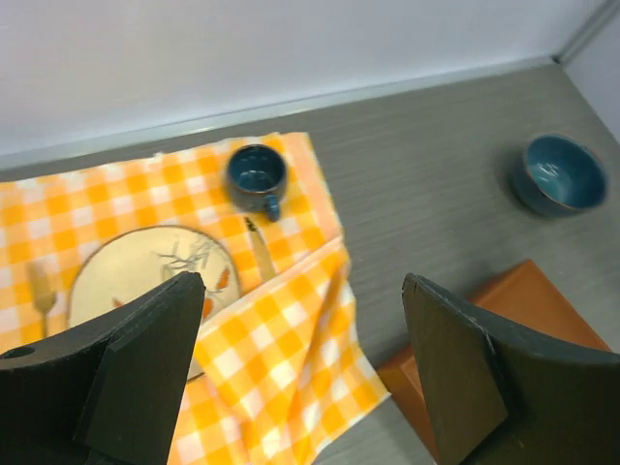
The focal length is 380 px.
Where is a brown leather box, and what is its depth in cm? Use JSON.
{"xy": [519, 294], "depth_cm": 45.4}
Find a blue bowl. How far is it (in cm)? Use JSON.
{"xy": [558, 176], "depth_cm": 63.3}
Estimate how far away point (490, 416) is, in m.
0.080
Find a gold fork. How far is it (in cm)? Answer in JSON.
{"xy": [42, 290], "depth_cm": 44.9}
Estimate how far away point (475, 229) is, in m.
0.584
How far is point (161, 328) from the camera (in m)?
0.106
